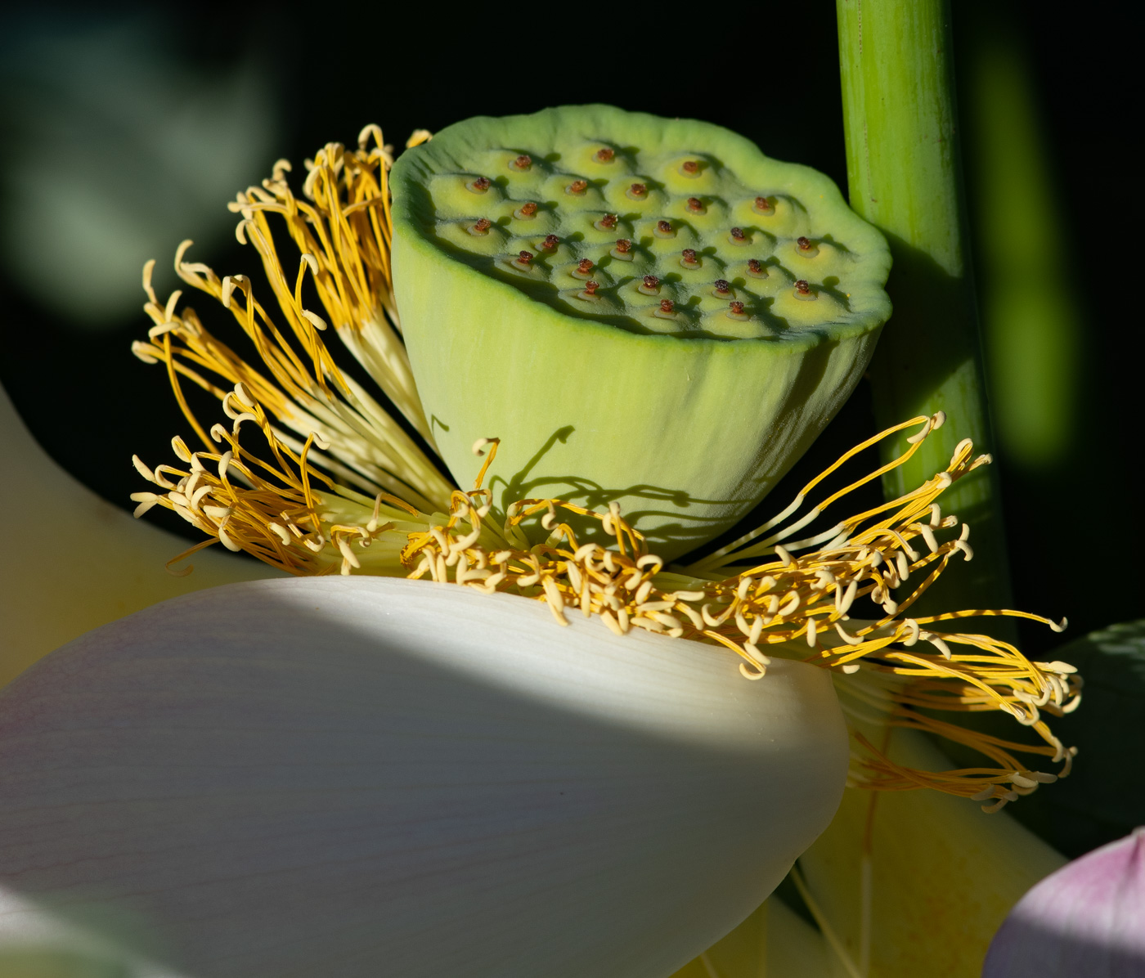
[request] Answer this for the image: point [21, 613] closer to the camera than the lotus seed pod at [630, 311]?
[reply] no
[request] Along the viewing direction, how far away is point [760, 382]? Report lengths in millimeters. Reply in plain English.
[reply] Point [760, 382] sits 153 mm from the camera.
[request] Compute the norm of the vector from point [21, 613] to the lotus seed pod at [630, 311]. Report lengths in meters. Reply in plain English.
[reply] In the real scene, point [21, 613] and the lotus seed pod at [630, 311] are separated by 0.093 m, point to point.
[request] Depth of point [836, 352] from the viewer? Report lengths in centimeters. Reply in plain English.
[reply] Relative to the camera, point [836, 352] sits at a depth of 15.6 cm.
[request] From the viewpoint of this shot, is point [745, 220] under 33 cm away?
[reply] yes
